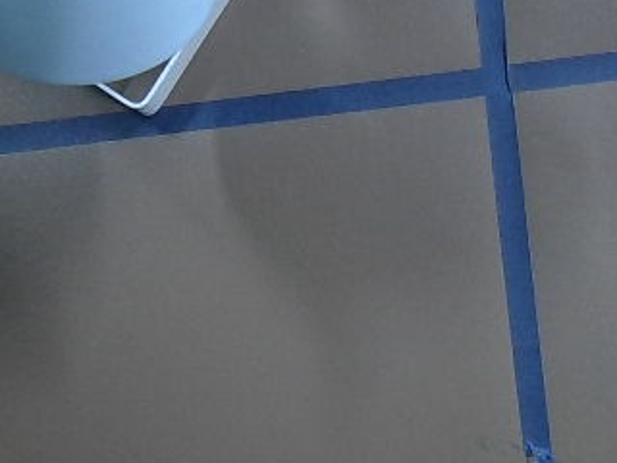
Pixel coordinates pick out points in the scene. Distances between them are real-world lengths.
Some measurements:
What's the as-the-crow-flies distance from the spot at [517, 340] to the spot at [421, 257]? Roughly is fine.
approximately 44 millimeters
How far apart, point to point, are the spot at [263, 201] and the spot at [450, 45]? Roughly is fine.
approximately 84 millimeters
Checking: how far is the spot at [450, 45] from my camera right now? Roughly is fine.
approximately 315 millimeters
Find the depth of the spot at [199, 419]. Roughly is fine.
approximately 312 millimeters
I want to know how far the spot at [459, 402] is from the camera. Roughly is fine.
approximately 306 millimeters
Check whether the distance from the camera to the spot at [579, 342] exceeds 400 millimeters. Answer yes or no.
no
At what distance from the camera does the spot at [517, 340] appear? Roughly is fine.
approximately 306 millimeters
